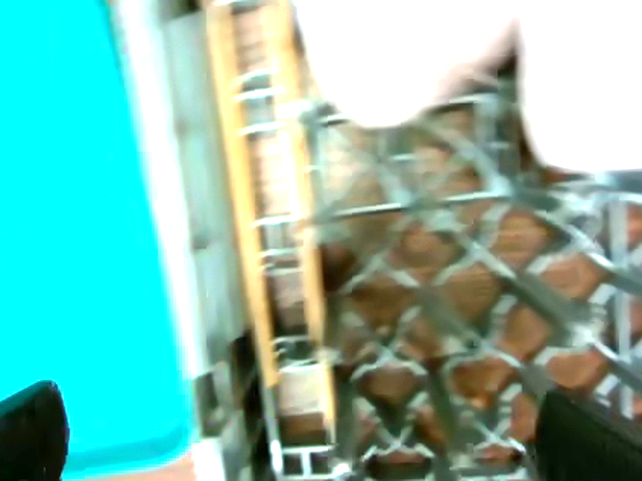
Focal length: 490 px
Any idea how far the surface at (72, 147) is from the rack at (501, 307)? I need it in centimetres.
27.2 cm.
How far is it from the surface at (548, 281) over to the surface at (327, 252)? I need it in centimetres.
12.8 cm.
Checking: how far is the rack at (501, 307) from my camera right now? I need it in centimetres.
28.3 cm.
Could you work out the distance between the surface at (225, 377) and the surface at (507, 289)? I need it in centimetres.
16.4 cm.
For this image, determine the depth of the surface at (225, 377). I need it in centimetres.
23.4 cm.
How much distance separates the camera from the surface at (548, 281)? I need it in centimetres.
28.9 cm.
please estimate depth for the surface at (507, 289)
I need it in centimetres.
28.5 cm.
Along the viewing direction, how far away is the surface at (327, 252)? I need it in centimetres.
29.3 cm.
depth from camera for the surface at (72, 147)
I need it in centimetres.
29.5 cm.
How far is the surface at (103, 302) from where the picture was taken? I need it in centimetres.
31.0 cm.
